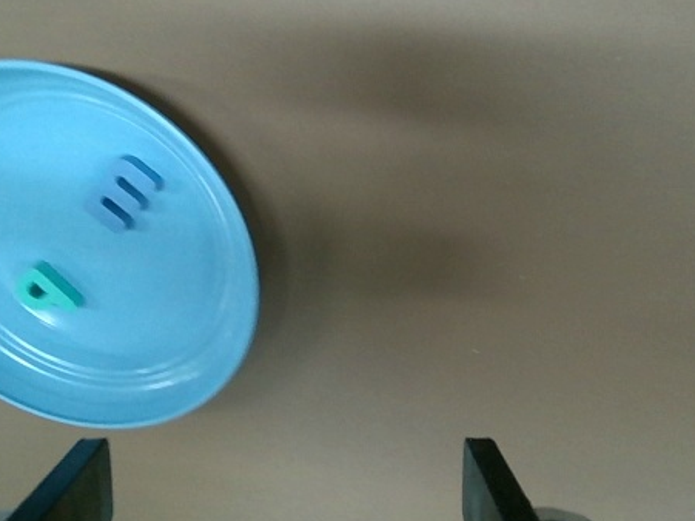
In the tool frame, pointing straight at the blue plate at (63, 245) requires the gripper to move up.
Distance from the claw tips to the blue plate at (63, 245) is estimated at 19.8cm.
